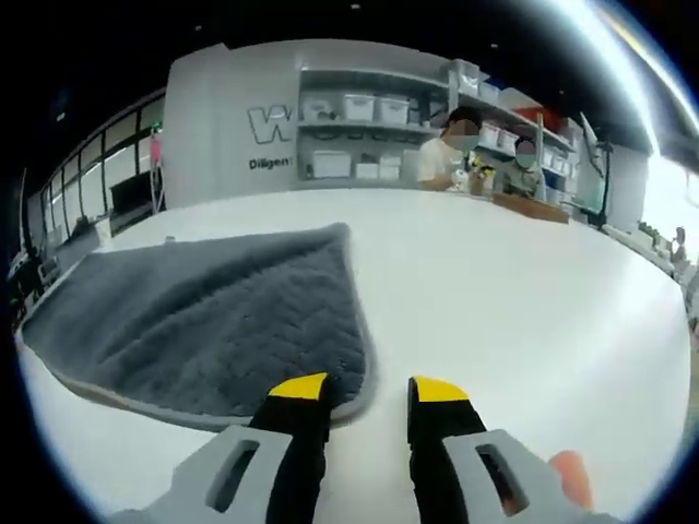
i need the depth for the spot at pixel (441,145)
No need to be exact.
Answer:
About 122 cm.
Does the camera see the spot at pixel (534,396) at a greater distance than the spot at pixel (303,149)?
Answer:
No.
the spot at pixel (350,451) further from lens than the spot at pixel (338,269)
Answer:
No.
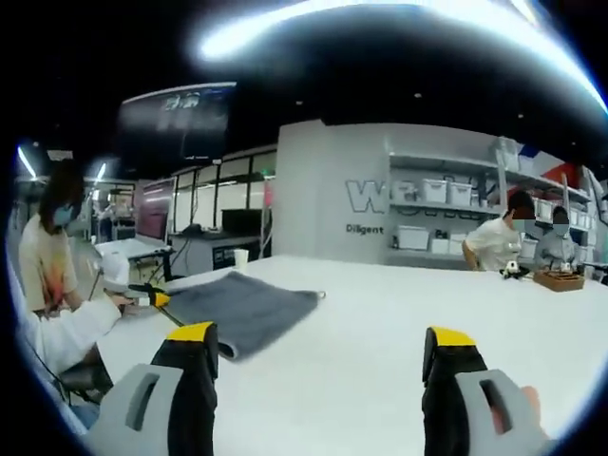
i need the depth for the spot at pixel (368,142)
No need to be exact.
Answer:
About 275 cm.
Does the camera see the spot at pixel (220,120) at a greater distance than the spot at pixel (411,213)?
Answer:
No.
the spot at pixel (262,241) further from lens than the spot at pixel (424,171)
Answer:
Yes.
